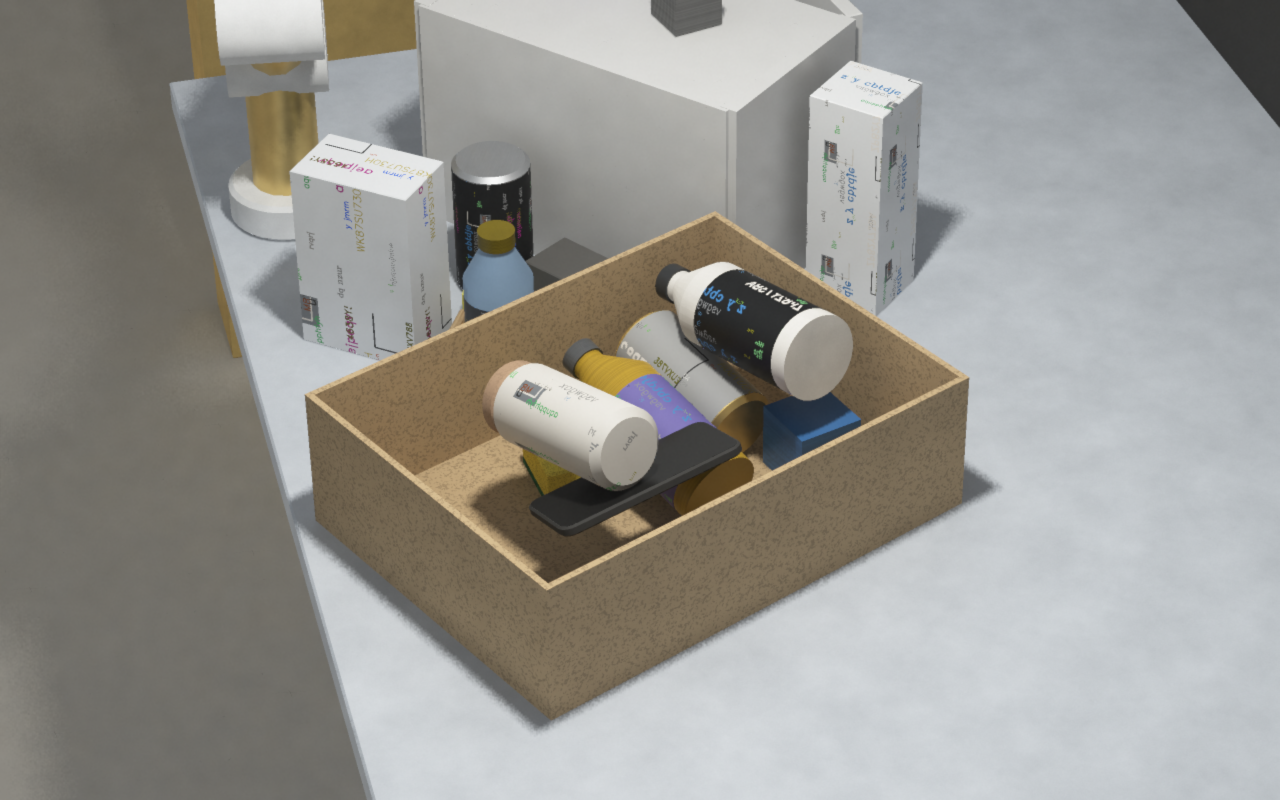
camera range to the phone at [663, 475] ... 7.9 feet
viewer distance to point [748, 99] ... 8.6 feet
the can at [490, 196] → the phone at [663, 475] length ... 1.3 feet
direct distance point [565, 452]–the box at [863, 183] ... 1.4 feet
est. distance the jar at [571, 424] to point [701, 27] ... 1.6 feet
